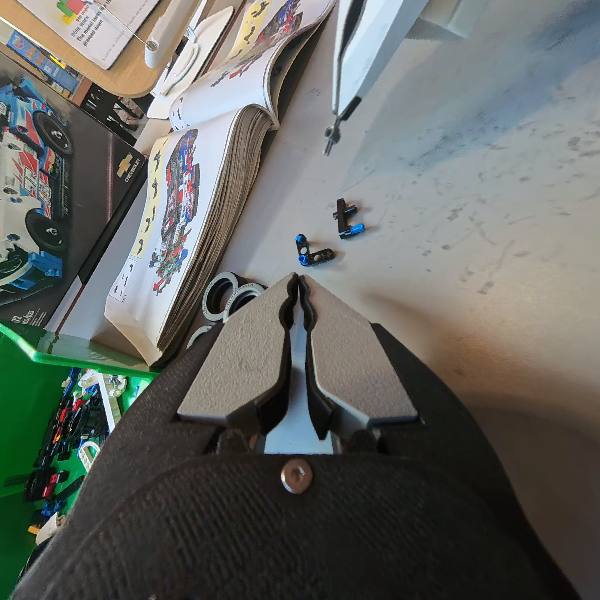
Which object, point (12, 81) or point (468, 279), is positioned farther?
point (12, 81)

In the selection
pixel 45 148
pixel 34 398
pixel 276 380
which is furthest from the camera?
pixel 45 148

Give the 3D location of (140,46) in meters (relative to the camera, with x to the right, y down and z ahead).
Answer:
(-0.222, -0.354, 0.352)

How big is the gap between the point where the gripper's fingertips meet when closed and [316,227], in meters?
0.054

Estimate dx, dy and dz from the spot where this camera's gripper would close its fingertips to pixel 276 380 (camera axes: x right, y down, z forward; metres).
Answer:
(-0.007, 0.039, -0.079)

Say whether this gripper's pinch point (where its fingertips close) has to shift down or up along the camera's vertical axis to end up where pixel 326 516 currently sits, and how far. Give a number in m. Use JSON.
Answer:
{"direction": "down", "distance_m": 0.053}

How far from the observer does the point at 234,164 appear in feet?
0.741

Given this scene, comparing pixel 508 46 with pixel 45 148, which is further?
pixel 45 148

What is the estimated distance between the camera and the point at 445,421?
0.063 metres

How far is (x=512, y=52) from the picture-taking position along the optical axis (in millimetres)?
145

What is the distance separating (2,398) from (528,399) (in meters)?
0.475

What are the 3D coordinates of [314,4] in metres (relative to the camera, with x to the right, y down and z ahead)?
(0.017, -0.335, 0.286)

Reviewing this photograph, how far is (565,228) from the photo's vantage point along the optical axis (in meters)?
0.109

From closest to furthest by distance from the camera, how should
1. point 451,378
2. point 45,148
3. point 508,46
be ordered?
point 451,378
point 508,46
point 45,148

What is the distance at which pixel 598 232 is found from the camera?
103mm

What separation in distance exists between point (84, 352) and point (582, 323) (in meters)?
0.279

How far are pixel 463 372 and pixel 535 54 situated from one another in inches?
6.98

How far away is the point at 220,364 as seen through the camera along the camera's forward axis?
7.8 centimetres

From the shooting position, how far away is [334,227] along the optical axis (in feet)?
0.585

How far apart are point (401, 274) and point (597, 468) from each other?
3.97 inches

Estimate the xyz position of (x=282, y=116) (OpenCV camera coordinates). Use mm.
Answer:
(-17, -186, 256)

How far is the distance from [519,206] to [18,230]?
61.6 centimetres

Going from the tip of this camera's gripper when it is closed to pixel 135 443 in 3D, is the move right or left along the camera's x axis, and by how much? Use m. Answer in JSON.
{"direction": "left", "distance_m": 0.038}

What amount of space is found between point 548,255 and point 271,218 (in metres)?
0.179

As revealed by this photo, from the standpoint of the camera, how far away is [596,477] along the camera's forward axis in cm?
8.5

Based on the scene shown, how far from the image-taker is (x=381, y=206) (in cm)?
16.3
